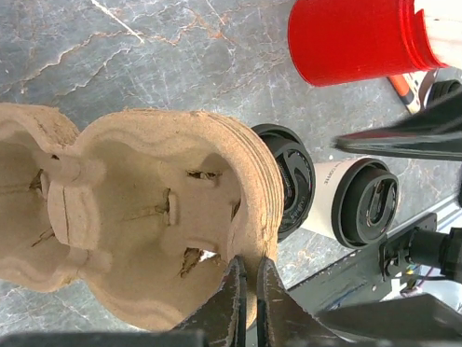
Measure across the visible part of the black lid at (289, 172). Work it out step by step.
Physical size: about 7.6 cm
Endpoints: (278, 126), (301, 224)
Size in the image = sqrt((301 - 278)^2 + (224 - 126)^2) = 101 px
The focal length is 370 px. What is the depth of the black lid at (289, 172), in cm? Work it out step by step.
Depth = focal length * physical size / size in the image = 370 * 7.6 / 101 = 27.8 cm
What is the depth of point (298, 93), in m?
0.43
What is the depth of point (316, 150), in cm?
46.6
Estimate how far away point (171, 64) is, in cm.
32.2
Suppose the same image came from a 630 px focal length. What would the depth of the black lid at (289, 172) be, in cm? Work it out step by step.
Depth = focal length * physical size / size in the image = 630 * 7.6 / 101 = 47.4 cm
